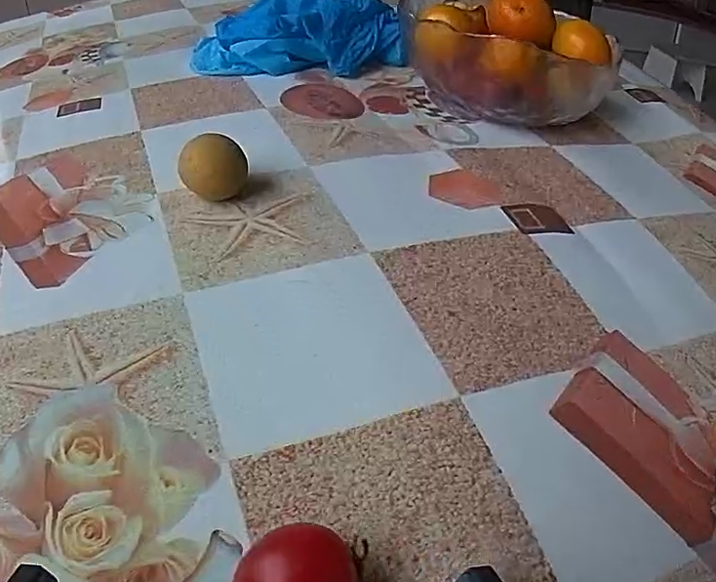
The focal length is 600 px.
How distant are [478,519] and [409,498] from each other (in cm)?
1.8

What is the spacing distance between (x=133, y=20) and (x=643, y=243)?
43.4 centimetres

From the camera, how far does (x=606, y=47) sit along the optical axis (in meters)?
0.295

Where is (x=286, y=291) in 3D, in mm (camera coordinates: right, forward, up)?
(-23, 190, 0)

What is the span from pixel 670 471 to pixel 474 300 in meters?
0.081

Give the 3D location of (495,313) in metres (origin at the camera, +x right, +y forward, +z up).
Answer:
(0.044, 0.190, -0.006)

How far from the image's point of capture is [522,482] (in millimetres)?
143

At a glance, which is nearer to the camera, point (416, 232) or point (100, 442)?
point (100, 442)

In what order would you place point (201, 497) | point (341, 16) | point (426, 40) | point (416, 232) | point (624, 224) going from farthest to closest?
point (341, 16) → point (426, 40) → point (624, 224) → point (416, 232) → point (201, 497)

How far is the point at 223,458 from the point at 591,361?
0.377ft

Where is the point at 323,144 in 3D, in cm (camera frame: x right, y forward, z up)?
(-1.4, 27.0, 6.7)

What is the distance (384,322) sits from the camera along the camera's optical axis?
0.598 ft

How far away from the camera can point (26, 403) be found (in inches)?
5.86

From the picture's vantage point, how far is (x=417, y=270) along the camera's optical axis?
0.204m

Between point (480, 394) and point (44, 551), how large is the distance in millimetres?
121

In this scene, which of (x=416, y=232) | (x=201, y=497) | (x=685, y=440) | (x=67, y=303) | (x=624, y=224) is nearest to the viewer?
(x=201, y=497)

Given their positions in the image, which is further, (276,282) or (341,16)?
(341,16)

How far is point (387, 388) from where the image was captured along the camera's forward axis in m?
0.163

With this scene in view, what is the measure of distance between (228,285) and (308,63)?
0.687 feet

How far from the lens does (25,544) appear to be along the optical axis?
11.7 centimetres

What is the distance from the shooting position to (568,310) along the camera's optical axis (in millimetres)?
195

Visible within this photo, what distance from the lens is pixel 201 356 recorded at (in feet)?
0.548

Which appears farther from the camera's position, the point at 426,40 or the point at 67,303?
the point at 426,40
